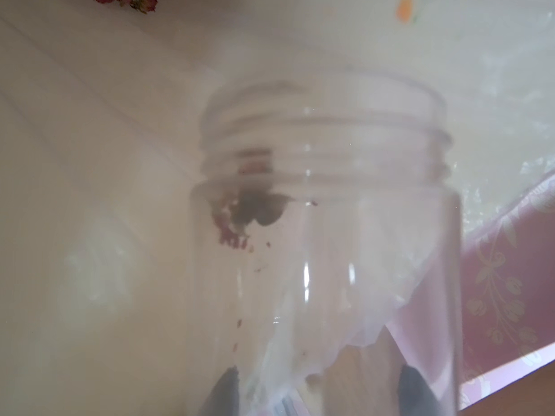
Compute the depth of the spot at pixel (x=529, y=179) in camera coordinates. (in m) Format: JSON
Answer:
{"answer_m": 0.114}
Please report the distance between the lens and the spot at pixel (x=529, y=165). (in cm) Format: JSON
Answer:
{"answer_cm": 11.4}
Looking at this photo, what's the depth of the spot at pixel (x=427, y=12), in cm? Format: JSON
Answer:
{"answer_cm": 13.0}
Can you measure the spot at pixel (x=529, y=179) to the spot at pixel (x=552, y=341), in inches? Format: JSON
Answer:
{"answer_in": 13.7}
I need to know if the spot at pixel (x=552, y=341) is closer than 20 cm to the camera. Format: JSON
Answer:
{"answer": false}
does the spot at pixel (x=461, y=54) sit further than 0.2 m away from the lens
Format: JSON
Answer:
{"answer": false}
